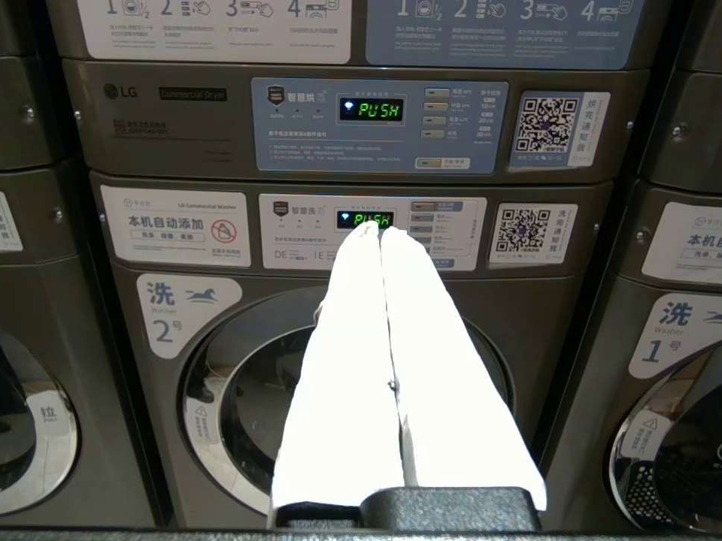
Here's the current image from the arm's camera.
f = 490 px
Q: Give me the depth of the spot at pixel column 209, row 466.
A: Approximately 86.0cm.
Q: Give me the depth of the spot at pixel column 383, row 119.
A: Approximately 56.6cm.
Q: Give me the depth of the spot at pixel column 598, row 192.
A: Approximately 64.4cm.
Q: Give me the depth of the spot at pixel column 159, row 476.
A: Approximately 99.8cm.
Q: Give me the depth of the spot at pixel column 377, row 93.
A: Approximately 55.0cm.
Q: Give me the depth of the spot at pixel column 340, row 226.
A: Approximately 63.0cm.
